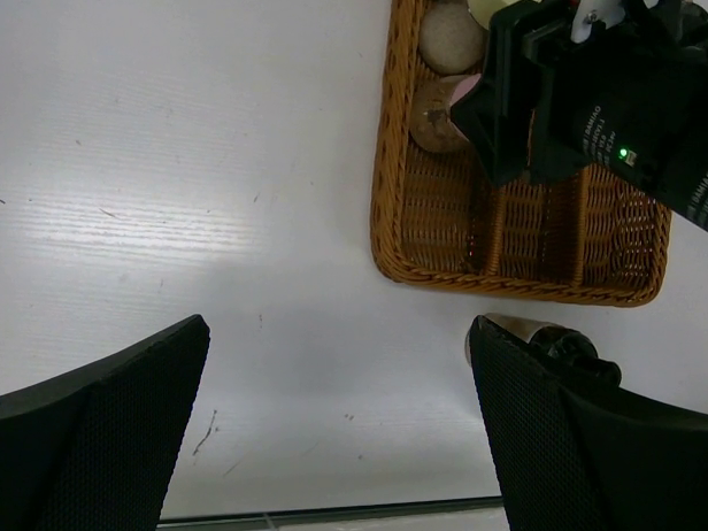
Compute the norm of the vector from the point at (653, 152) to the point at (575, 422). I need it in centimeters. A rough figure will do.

They're about 16 centimeters apart.

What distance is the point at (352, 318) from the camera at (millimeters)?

Around 410 millimeters.

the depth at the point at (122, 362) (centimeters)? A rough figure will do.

It's roughly 10 centimeters from the lens.

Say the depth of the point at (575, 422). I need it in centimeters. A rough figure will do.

Roughly 8 centimeters from the viewpoint.

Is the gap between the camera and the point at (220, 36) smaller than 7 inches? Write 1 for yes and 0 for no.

0

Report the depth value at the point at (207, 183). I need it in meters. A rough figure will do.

0.37 meters.

